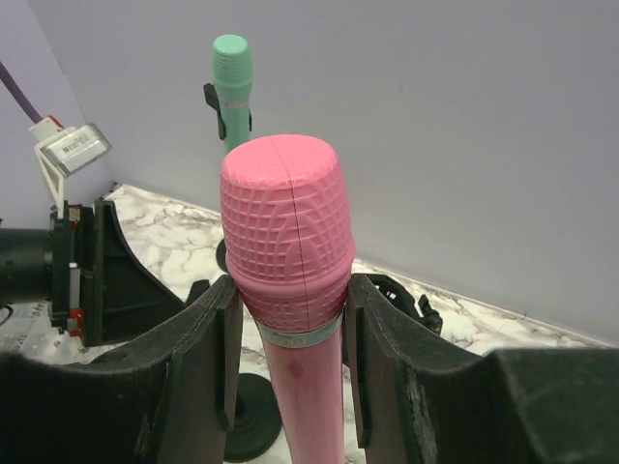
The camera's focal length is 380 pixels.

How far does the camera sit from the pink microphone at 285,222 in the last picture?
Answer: Around 10.6 cm.
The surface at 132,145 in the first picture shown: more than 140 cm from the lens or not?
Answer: No.
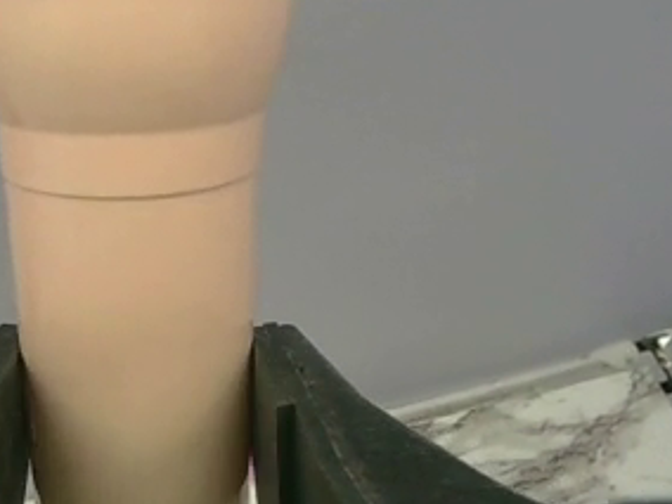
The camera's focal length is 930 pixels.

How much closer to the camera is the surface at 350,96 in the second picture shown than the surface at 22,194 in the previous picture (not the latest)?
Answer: 38.0 cm.
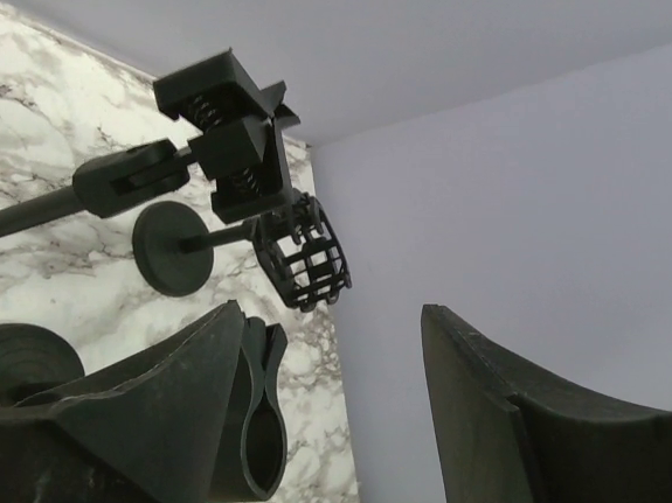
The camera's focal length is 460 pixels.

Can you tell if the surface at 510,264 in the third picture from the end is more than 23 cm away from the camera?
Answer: Yes.
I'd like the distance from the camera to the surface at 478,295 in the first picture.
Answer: Around 63.2 cm.
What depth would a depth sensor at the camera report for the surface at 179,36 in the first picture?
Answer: Around 57.2 cm.
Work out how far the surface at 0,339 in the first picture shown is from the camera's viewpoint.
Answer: Around 55.4 cm.
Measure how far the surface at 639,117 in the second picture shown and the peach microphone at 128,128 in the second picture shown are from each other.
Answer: Around 35.7 cm.
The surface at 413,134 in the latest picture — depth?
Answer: Around 84.4 cm.
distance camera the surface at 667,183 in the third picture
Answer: Around 67.0 cm.
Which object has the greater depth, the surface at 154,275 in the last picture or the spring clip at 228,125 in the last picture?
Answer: The surface at 154,275 in the last picture.
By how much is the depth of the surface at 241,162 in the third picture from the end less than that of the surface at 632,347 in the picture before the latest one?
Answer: 49.6 cm.
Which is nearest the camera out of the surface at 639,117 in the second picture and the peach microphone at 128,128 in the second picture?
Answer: The peach microphone at 128,128 in the second picture.
